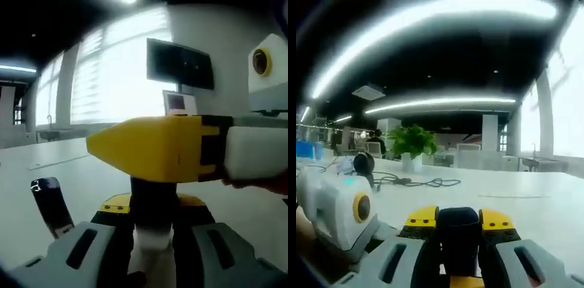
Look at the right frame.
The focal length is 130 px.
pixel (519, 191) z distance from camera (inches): 18
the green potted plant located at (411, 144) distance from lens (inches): 32
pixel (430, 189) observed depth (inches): 21
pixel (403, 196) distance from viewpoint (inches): 16
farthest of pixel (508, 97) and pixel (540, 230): pixel (508, 97)
